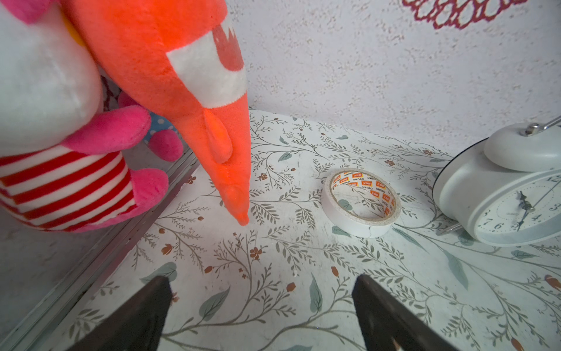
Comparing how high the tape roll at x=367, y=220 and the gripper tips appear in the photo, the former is higher.
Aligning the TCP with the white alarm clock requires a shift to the right.
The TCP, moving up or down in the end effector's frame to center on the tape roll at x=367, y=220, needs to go 0.055 m down.
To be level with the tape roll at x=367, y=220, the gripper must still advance 0.113 m.
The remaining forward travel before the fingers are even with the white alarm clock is 0.095 m.
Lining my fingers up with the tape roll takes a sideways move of 0.114 m to the right.
